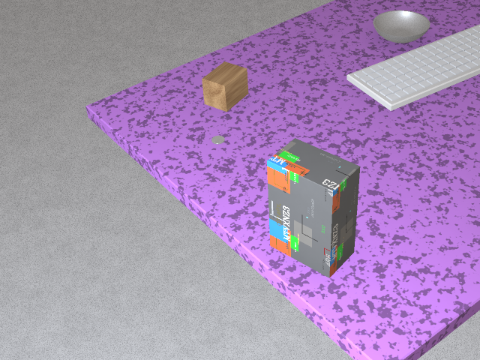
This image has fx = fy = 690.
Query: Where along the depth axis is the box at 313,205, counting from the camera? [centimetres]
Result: About 88.9 centimeters
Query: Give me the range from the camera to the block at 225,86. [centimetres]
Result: About 123.9 centimeters
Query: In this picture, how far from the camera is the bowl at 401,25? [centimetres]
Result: About 147.3 centimeters
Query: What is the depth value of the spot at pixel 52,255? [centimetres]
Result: About 231.0 centimeters
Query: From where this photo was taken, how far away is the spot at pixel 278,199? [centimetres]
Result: About 93.0 centimeters
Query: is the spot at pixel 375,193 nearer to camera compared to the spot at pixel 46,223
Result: Yes
